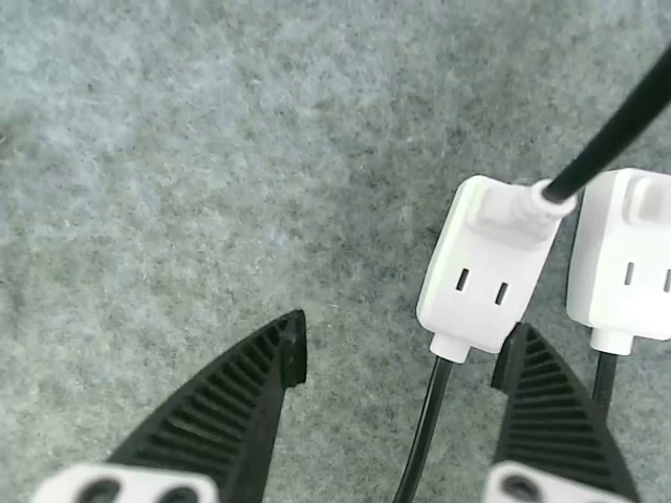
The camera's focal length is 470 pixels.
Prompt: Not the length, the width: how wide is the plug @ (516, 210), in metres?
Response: Measured across, the plug @ (516, 210) comes to 0.032 metres.

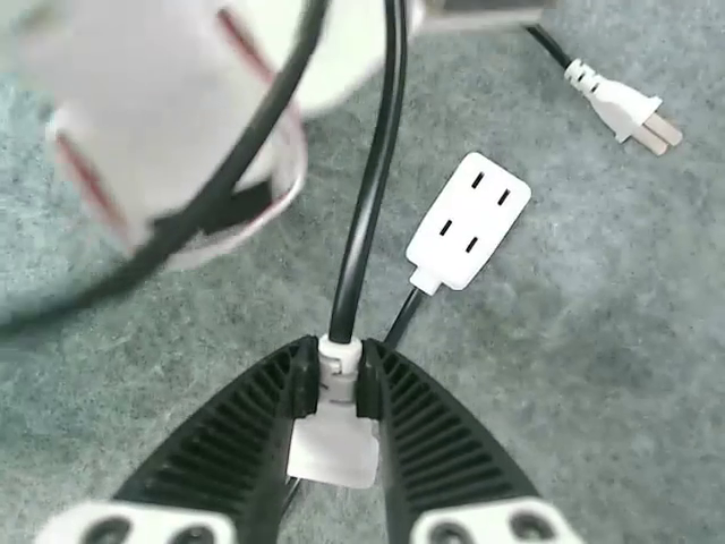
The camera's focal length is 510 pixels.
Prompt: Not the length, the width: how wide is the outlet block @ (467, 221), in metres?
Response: Measured across, the outlet block @ (467, 221) comes to 0.030 metres.

